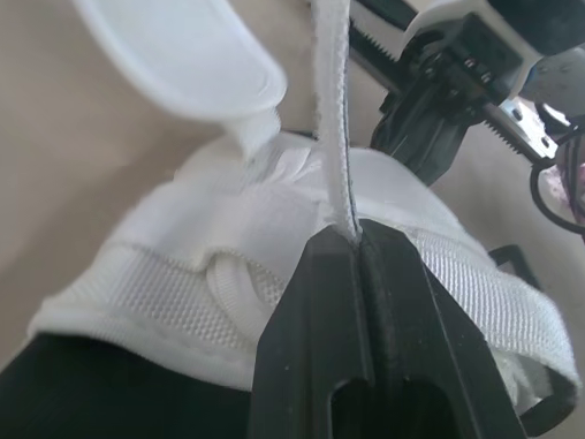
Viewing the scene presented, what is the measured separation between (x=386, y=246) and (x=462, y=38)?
0.513ft

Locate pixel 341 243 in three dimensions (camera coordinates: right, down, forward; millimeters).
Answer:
(9, 4, 80)

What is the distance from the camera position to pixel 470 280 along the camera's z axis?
10.9 cm

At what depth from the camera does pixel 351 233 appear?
85 mm

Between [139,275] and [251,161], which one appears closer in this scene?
[139,275]

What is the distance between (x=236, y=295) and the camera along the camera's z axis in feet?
0.327

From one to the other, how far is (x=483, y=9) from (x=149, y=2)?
136mm

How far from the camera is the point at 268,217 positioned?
113mm

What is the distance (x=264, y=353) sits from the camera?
0.062 meters

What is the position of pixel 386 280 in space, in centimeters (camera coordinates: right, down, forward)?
(1.4, 0.9, 6.7)

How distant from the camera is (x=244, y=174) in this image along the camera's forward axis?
137 millimetres

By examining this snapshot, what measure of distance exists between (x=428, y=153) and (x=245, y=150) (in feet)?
0.285

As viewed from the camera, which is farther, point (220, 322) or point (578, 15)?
point (578, 15)

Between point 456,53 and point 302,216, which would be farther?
point 456,53

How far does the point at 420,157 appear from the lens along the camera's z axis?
193mm

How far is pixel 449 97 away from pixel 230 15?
10.0cm

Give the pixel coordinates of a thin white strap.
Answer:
(334, 95)

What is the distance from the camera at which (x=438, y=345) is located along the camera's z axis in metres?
0.059
